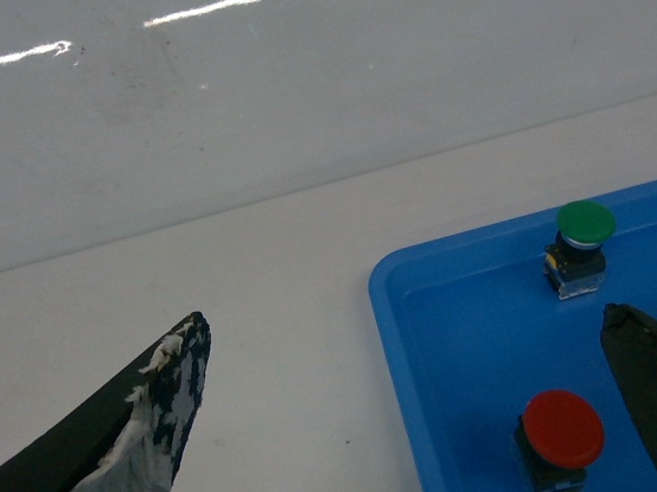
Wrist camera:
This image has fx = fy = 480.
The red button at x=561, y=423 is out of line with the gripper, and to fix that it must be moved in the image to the left.
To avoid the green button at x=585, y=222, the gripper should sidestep left.
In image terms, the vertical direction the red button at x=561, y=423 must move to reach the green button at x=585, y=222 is up.
